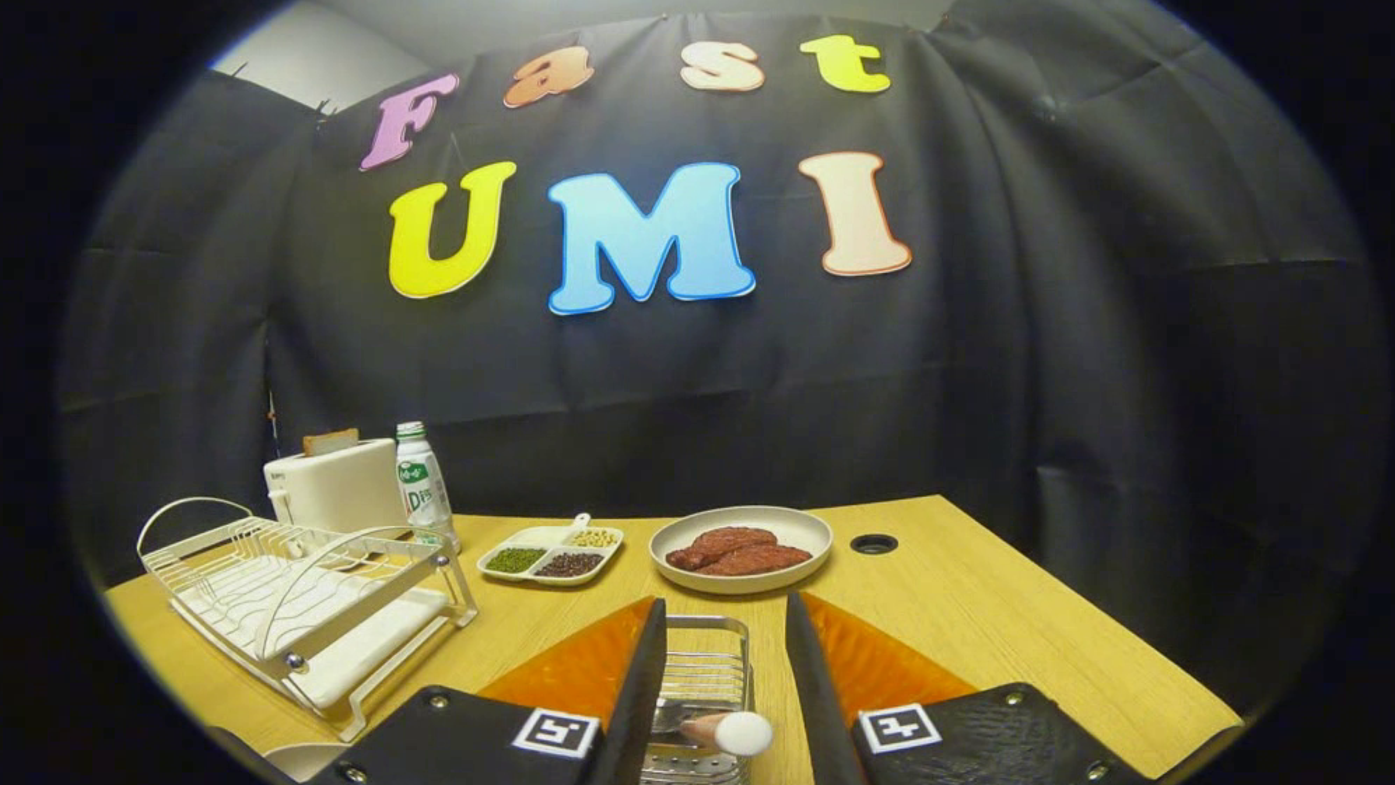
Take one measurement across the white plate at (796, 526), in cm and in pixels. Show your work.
Real span: about 20.2 cm
Opposite edges: (649, 549), (830, 549)
Span in the image = 830 - 649 = 181 px
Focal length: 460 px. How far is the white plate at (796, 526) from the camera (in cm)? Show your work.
Distance from the camera = focal length * real span / span in the image = 460 * 20.2 / 181 = 51.3 cm
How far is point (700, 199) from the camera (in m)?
0.717
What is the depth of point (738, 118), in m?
0.707
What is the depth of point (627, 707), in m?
0.079
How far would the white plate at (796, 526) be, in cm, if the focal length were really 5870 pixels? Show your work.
Distance from the camera = focal length * real span / span in the image = 5870 * 20.2 / 181 = 655.1 cm
